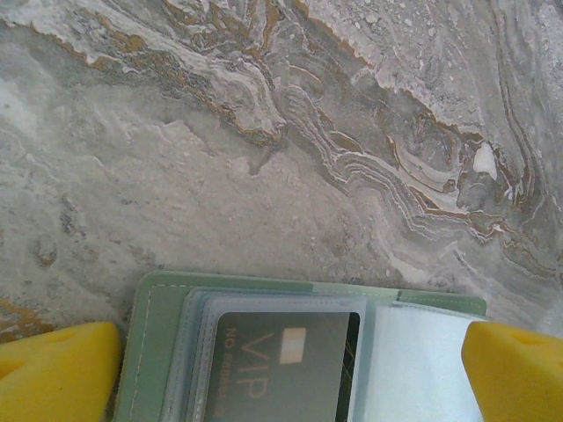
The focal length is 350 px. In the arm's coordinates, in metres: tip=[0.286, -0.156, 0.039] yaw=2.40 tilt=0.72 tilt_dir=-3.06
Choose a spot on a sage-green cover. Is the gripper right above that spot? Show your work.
Sage-green cover: pixel (163, 290)
Where the gripper would land: (267, 329)
Error right in the picture ≈ -0.029 m
Error up in the picture ≈ 0.013 m
Picture right, in the arm's axes = (cos(yaw), sin(yaw)) = (cos(2.40), sin(2.40)) = (-0.737, 0.675)
Picture up, in the arm's axes = (-sin(yaw), cos(yaw)) = (-0.675, -0.737)
Move = error right × picture right + error up × picture up = -0.029 × (-0.737, 0.675) + 0.013 × (-0.675, -0.737) = (0.013, -0.029) m
Goal = tip + move = (0.286, -0.156) + (0.013, -0.029) = (0.299, -0.185) m
Distance to move = √(0.013² + (-0.029)²) = 0.032 m
Lined up (within 0.02 m)? 0.032 ≥ 0.02, so no
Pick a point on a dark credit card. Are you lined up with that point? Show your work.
Dark credit card: pixel (282, 367)
Where the gripper would land: (267, 329)
Error right in the picture ≈ 0.007 m
Error up in the picture ≈ -0.013 m
Picture right, in the arm's axes = (cos(yaw), sin(yaw)) = (cos(2.40), sin(2.40)) = (-0.737, 0.675)
Picture up, in the arm's axes = (-sin(yaw), cos(yaw)) = (-0.675, -0.737)
Move = error right × picture right + error up × picture up = 0.007 × (-0.737, 0.675) + (-0.013) × (-0.675, -0.737) = (0.004, 0.014) m
Goal = tip + move = (0.286, -0.156) + (0.004, 0.014) = (0.290, -0.142) m
Distance to move = √(0.004² + 0.014²) = 0.015 m
Lined up (within 0.02 m)? 0.015 < 0.02, so yes
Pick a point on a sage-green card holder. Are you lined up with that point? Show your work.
Sage-green card holder: pixel (159, 311)
Where the gripper would land: (267, 329)
Error right in the picture ≈ -0.030 m
Error up in the picture ≈ 0.008 m
Picture right, in the arm's axes = (cos(yaw), sin(yaw)) = (cos(2.40), sin(2.40)) = (-0.737, 0.675)
Picture up, in the arm's axes = (-sin(yaw), cos(yaw)) = (-0.675, -0.737)
Move = error right × picture right + error up × picture up = -0.030 × (-0.737, 0.675) + 0.008 × (-0.675, -0.737) = (0.017, -0.026) m
Goal = tip + move = (0.286, -0.156) + (0.017, -0.026) = (0.303, -0.182) m
Distance to move = √(0.017² + (-0.026)²) = 0.031 m
Lined up (within 0.02 m)? 0.031 ≥ 0.02, so no
